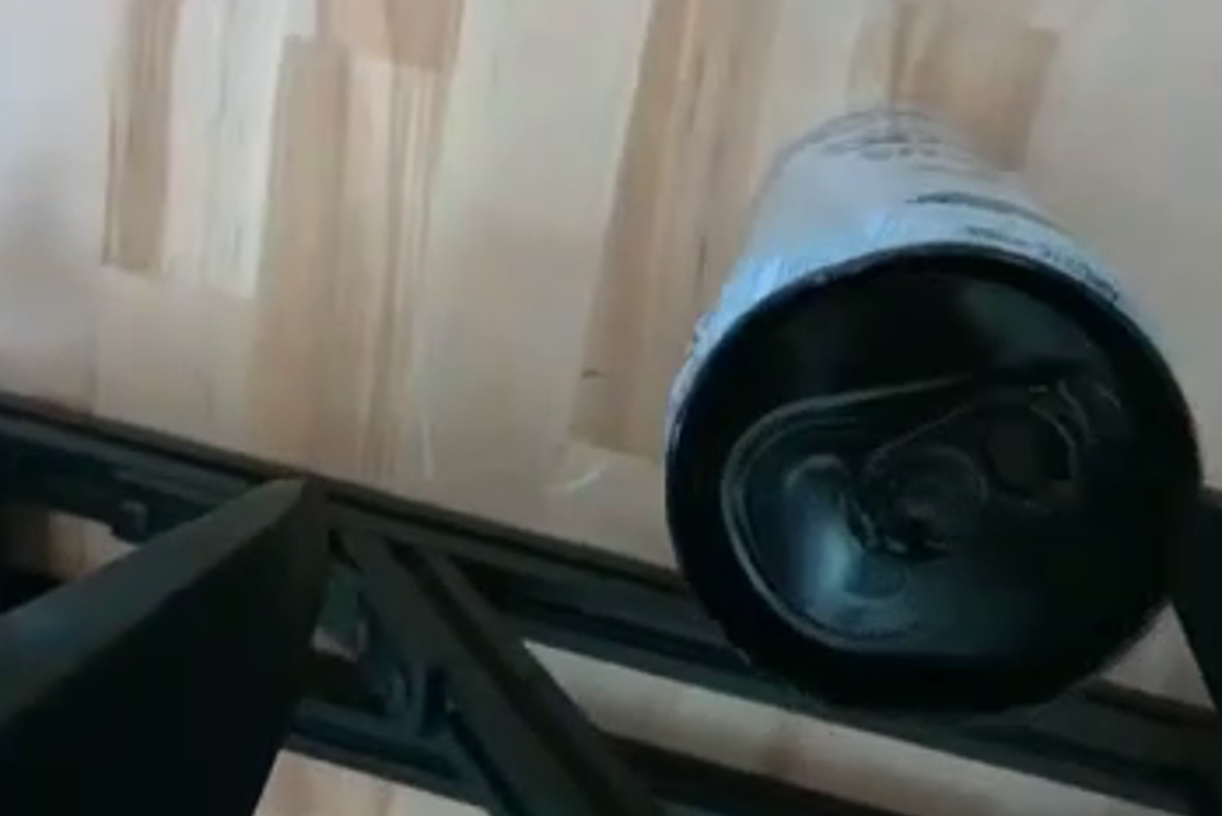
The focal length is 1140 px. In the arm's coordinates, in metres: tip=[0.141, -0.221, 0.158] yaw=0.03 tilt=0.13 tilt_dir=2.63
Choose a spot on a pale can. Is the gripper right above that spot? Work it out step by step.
Pale can: pixel (936, 485)
Spot straight below the gripper: (755, 491)
Offset right in the image ~ 0.019 m
Offset up in the image ~ 0.001 m
Image right, in the arm's axes = (cos(yaw), sin(yaw)) = (cos(0.03), sin(0.03)) = (1.000, 0.030)
Image up, in the arm's axes = (-sin(yaw), cos(yaw)) = (-0.030, 1.000)
Move = offset right * image right + offset up * image up = 0.019 * (1.000, 0.030) + 0.001 * (-0.030, 1.000) = (0.019, 0.002) m
Target = tip + move = (0.141, -0.221) + (0.019, 0.002) = (0.160, -0.219) m
Length of the move = sqrt(0.019**2 + 0.002**2) = 0.019 m
Lined up (within 0.02 m)? 0.019 < 0.02, so yes
